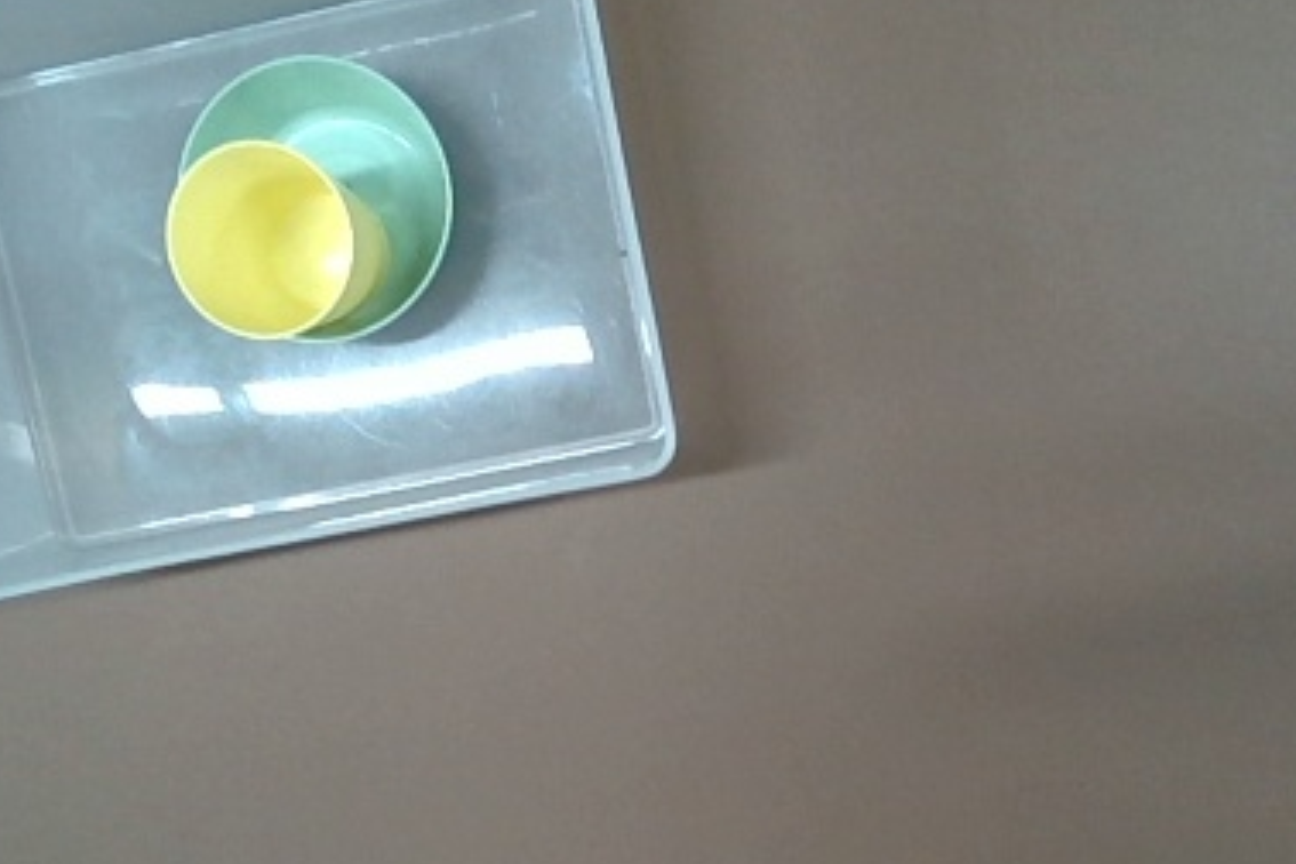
Relative to the bowl at 392,166, is the camera's pointing error a leftward one?
no
Which half of a non-mirrored copy of this photo contains the cup, right or left?
left
